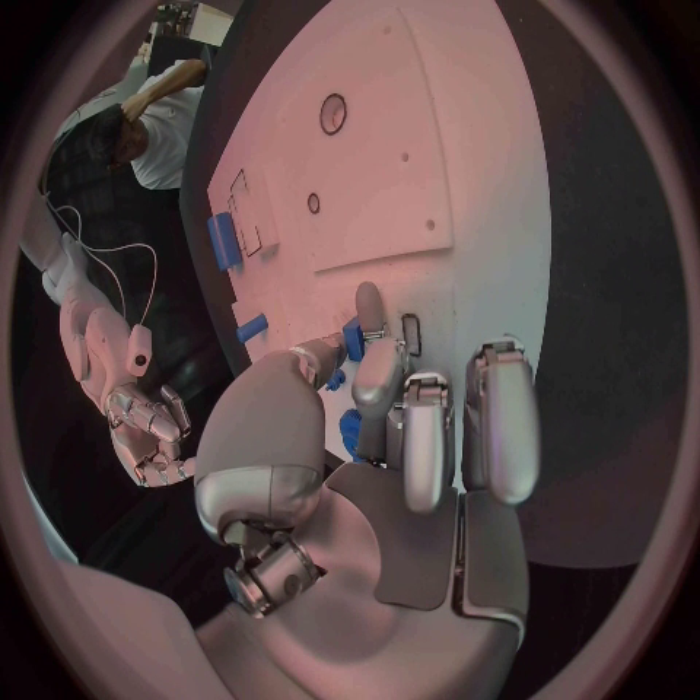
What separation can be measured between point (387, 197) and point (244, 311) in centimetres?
25.8

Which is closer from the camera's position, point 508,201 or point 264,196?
point 508,201

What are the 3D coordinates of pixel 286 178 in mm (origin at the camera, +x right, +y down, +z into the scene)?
(-56, -113, 136)

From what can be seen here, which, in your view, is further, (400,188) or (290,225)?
(290,225)

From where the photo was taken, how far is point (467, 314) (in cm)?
10.4

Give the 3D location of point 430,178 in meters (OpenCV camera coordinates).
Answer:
(0.038, -0.068, 0.081)

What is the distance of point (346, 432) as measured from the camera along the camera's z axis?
212 millimetres

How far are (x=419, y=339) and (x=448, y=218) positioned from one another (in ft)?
0.199

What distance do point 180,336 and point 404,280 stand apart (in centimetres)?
103.1

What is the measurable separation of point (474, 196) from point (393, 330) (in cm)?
8.2

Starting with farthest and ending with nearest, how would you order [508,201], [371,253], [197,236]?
[197,236], [371,253], [508,201]

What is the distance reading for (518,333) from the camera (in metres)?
0.088

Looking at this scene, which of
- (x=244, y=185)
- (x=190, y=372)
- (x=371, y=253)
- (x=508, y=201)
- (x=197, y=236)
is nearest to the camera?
(x=508, y=201)

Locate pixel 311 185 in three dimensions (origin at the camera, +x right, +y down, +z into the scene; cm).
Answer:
(-3.1, -9.5, 12.3)

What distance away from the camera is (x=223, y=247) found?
20.7 centimetres

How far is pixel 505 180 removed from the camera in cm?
6.4

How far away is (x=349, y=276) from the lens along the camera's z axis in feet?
0.470

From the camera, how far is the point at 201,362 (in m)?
0.846

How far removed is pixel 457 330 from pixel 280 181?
0.553ft

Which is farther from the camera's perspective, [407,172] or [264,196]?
[264,196]

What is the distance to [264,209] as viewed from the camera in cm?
16.0

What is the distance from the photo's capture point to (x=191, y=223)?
0.372 meters

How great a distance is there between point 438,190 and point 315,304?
0.417ft
